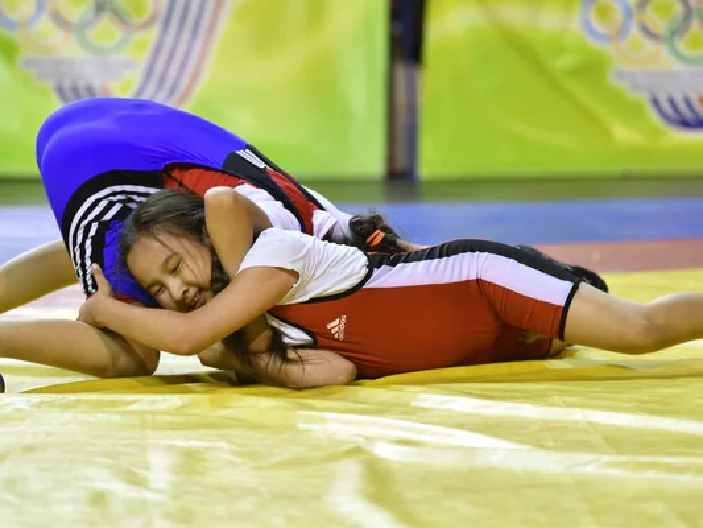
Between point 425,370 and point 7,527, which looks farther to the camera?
point 425,370

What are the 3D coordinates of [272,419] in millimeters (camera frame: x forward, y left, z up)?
(3366, 127, -248)

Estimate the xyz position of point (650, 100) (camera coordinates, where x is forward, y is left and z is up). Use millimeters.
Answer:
(12608, -1792, 975)

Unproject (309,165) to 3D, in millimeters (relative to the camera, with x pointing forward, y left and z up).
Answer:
(11998, 241, 560)

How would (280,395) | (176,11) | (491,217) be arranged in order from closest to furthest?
(280,395) < (491,217) < (176,11)

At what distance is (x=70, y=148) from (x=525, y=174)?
26.8 ft

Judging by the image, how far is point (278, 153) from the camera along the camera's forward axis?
1190 cm

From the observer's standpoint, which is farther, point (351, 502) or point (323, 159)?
point (323, 159)

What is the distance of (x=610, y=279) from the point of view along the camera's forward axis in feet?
20.1

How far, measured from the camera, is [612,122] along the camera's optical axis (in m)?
12.6

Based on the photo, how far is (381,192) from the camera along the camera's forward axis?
10939mm

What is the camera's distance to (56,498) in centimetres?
261

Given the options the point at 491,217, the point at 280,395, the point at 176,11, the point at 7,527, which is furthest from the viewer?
the point at 176,11

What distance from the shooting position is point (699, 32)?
1255cm

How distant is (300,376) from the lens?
3.86m

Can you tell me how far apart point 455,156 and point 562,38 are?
0.92m

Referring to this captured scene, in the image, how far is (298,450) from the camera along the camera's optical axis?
2998 millimetres

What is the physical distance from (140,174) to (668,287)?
1.84 meters

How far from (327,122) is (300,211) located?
295 inches

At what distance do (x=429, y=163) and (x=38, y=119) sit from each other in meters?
2.33

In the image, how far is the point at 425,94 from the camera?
12.1m

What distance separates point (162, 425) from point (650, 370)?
3.74 feet
